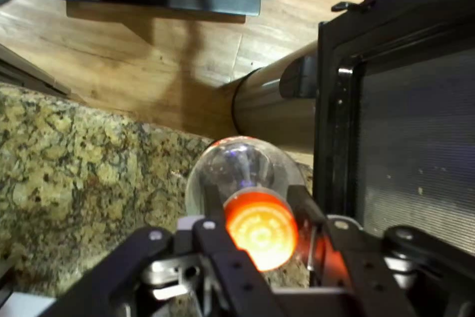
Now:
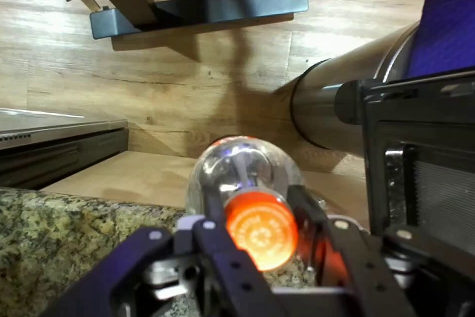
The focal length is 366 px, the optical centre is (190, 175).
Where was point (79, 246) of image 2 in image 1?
[29, 141]
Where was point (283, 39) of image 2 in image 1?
[233, 40]
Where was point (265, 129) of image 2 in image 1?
[207, 121]
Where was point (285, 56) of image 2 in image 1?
[233, 56]
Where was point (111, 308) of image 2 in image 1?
on the gripper
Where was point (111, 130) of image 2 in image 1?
[55, 89]
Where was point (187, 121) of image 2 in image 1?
[132, 101]
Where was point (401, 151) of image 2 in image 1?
[354, 68]
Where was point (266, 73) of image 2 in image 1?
[214, 68]
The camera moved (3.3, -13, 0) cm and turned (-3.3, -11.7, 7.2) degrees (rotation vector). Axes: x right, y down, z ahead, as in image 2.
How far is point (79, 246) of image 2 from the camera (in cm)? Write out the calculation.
Same point in image 1: (29, 141)
Lens distortion: small
Corrected for the turn = (29, 141) rotated by (3.3, 11.7, -7.2) degrees = (107, 137)
Disparity in y = 137 − 246 = -109 px
Pixels from centre = 137 − 175 = -38 px
Depth = (focal length × move down − pixels from centre × move ahead) ÷ disparity = (366 × (-13) − (-38) × 0) ÷ (-109) = (-4758 − 0) ÷ (-109) = -4758 ÷ (-109) = 43.7 cm
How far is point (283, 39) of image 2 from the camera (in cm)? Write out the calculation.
Same point in image 1: (233, 40)
Lens distortion: small
Corrected for the turn = (233, 40) rotated by (3.3, 11.7, -7.2) degrees = (293, 0)
Disparity in y = 0 − 39 = -39 px
Pixels from centre = 0 − 175 = -175 px
Depth = (focal length × move down − pixels from centre × move ahead) ÷ disparity = (366 × (-13) − (-175) × 0) ÷ (-39) = (-4758 − 0) ÷ (-39) = -4758 ÷ (-39) = 122.0 cm
